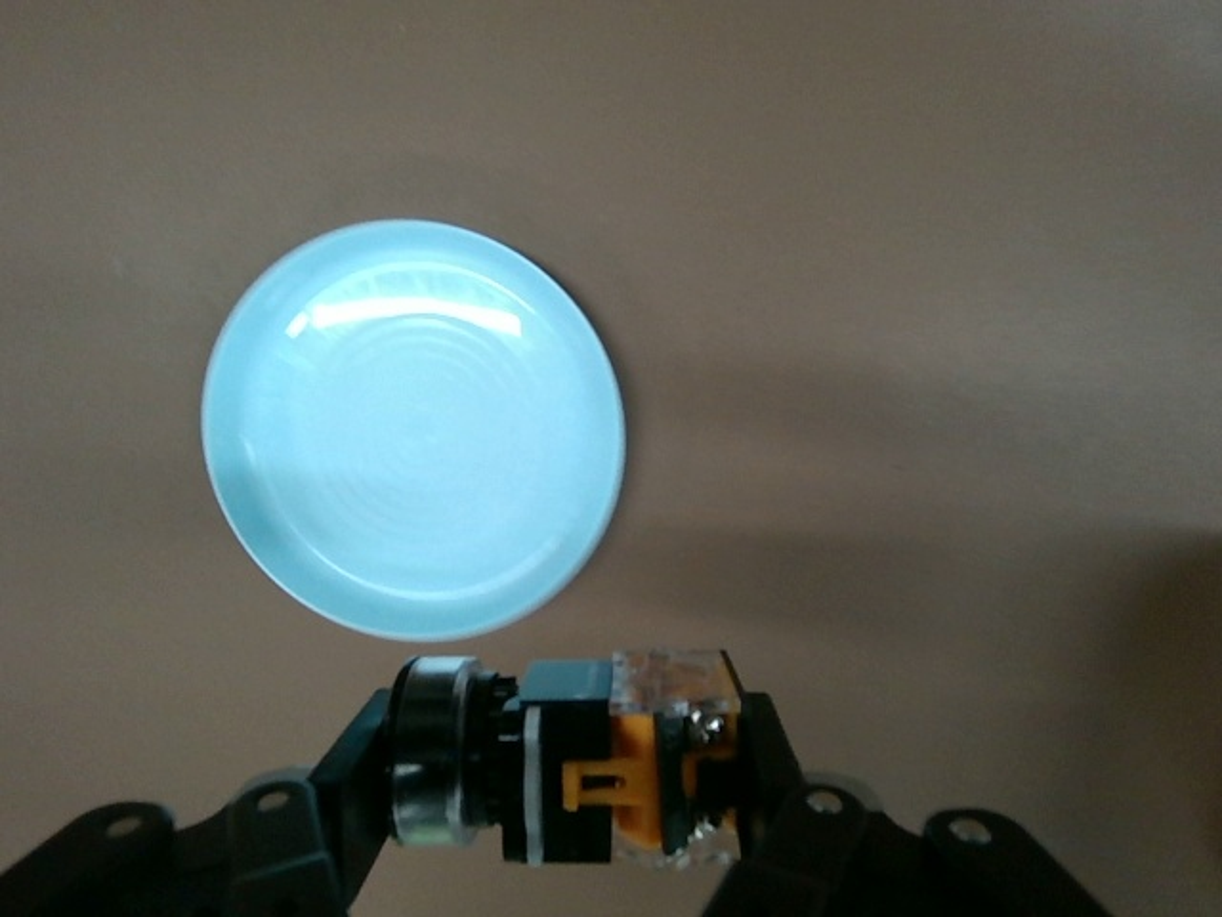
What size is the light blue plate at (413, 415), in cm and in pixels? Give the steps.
True size ≈ 18.5 cm
Opposite edges: (203, 430), (623, 430)
Apparent size = 623 − 203 = 420 px
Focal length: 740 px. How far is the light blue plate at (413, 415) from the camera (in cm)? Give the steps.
Depth = focal length × true size ÷ apparent size = 740 × 18.5 ÷ 420 = 32.6 cm
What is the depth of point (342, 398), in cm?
33.4
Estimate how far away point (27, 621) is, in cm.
35.7
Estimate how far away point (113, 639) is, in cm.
35.8
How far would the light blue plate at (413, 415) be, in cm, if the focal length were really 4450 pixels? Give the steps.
Depth = focal length × true size ÷ apparent size = 4450 × 18.5 ÷ 420 = 196.0 cm
